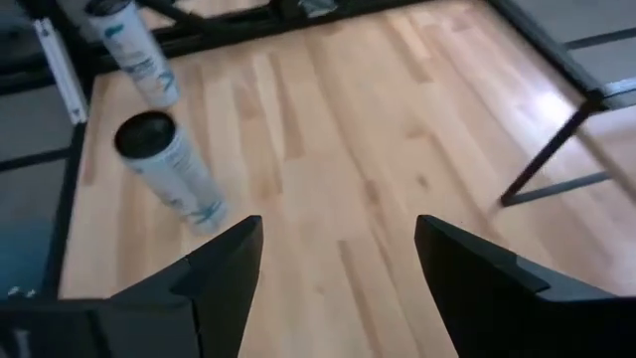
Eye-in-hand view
### Can you tell me which is farther away, point (274, 287) or point (364, 187)?
point (364, 187)

### Is point (245, 143) in excess of 30 inches from the lens? Reply YES or NO.
NO

### farther from camera: point (542, 185) than point (44, 26)? Reply YES or NO.
NO

